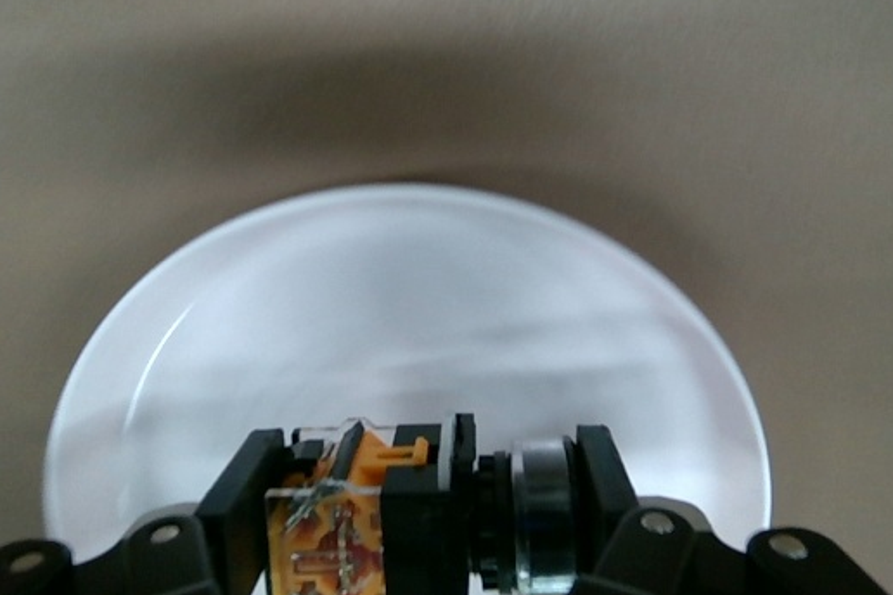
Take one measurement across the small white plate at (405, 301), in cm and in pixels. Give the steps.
Actual size ≈ 16.0 cm
Edge pixels: (72, 375), (733, 361)
Size in pixels = √((733 − 72)² + (375 − 361)²) = 661 px
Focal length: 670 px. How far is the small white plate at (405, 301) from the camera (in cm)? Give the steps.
Depth = focal length × actual size / size in pixels = 670 × 16.0 / 661 = 16.2 cm
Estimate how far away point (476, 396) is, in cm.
17.8
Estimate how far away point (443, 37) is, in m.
0.16
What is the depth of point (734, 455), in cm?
17.6
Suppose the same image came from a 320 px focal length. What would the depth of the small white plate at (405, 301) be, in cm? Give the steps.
Depth = focal length × actual size / size in pixels = 320 × 16.0 / 661 = 7.7 cm
